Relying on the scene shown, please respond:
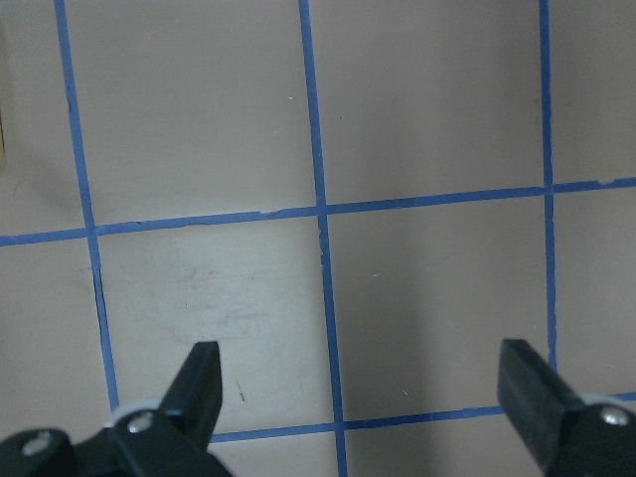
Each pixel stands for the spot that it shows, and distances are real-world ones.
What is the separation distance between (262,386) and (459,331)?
0.219 m

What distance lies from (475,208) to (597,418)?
40.4cm

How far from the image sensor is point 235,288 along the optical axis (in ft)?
1.596

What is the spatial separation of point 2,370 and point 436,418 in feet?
1.536

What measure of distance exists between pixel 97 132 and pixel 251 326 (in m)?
0.251

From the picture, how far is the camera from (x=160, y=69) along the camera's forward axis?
45.9 cm

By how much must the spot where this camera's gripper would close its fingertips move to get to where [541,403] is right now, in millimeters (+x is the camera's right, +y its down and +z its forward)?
(42, 3, -44)

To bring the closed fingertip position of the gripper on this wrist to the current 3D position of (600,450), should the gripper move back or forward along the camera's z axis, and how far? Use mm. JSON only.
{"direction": "back", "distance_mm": 73}

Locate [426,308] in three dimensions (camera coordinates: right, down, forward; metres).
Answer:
(0.107, 0.076, 0.494)

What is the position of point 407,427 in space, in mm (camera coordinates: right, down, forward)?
(90, 209, 509)

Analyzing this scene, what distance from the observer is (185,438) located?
0.317 feet

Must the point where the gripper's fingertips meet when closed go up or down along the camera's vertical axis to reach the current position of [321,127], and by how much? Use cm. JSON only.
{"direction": "up", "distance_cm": 14.9}

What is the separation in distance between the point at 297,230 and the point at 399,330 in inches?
6.02

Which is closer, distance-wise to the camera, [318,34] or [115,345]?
[318,34]

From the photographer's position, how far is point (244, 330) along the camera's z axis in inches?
19.36

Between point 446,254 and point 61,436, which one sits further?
point 446,254

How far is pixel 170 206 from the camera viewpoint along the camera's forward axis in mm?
475

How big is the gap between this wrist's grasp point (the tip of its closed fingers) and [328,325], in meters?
0.339

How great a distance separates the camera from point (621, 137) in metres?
0.479

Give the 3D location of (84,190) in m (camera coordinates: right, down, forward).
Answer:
(-0.245, -0.048, 0.471)

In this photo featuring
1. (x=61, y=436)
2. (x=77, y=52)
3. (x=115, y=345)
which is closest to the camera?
(x=61, y=436)

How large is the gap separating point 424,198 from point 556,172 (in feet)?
0.456

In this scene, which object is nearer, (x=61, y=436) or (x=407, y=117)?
(x=61, y=436)

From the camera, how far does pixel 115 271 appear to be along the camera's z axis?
1.578 ft

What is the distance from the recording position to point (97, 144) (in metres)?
0.466

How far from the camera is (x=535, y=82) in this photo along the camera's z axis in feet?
1.544

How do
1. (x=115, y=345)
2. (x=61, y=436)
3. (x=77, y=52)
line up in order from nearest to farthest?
(x=61, y=436), (x=77, y=52), (x=115, y=345)
